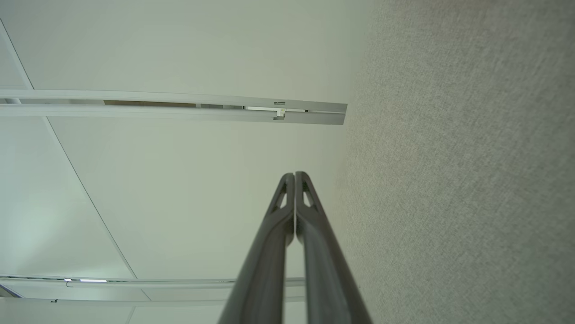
Looking at this photo, what's the depth of point column 260, row 177? Use cm. Reply in plain English.
Close to 65.8 cm.

Is distance camera to point column 174, row 118 smaller than 24 cm? Answer yes or no.
no

Give the depth of point column 90, row 46 relative to the camera. Use cm. Reply in plain English.
That's 46.6 cm.

Point column 142, row 21 and point column 141, row 128: how much farther off is the second one? Use cm. Reply in plain English.
It's 11.9 cm deeper.

Point column 69, row 234 vs point column 64, row 174: how much deeper into the scene is the first? Use cm. Reply in plain English.
Something like 13.1 cm.

Estimate how far point column 90, row 46 lies from point column 141, row 128 in the physical scene. Use cm. Reply in plain English.
Around 20.7 cm.

Roughly how far is point column 260, row 177 from point column 142, row 21 in the actual scene? Use cm. Reply in plain English.
Roughly 46.1 cm.

